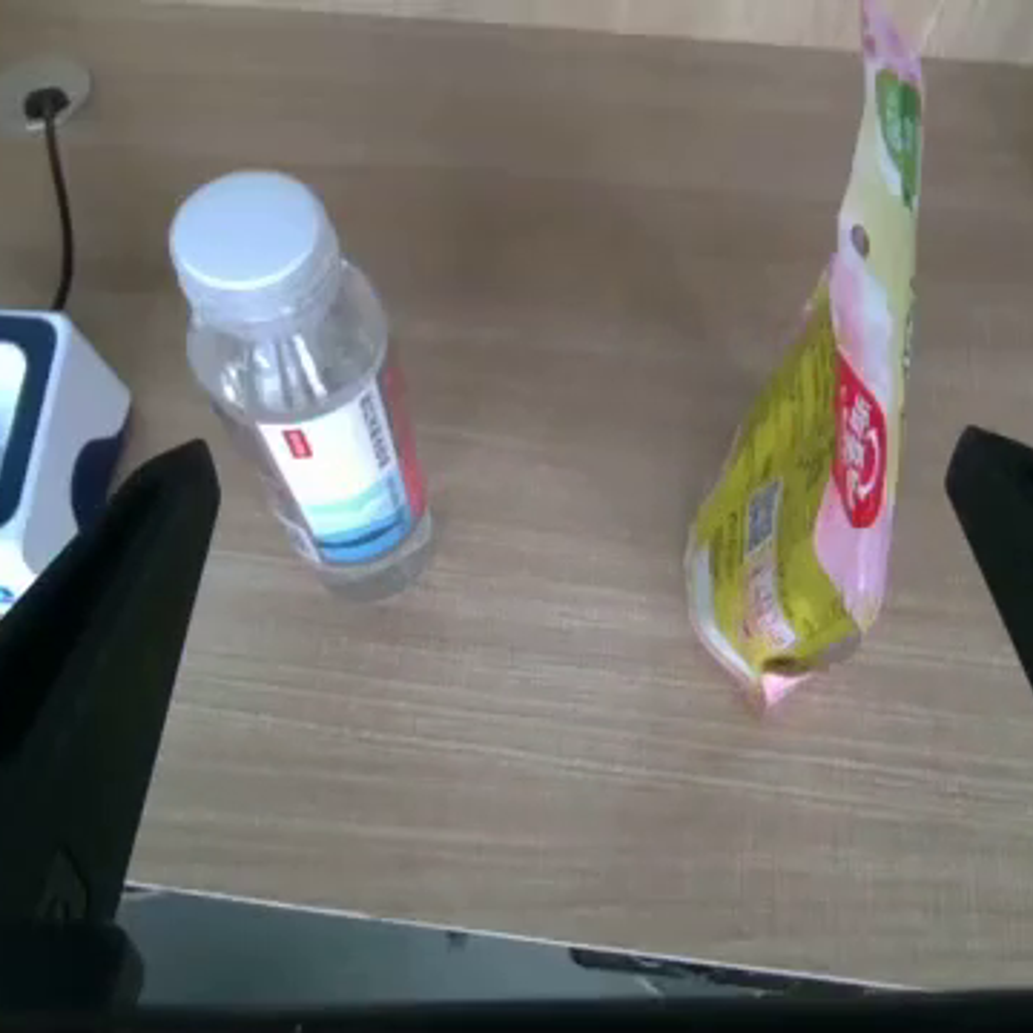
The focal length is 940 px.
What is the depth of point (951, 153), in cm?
50.1
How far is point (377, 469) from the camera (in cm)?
29.7
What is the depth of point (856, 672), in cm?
38.3
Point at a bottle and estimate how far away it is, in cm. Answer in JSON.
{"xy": [288, 325], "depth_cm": 23.4}
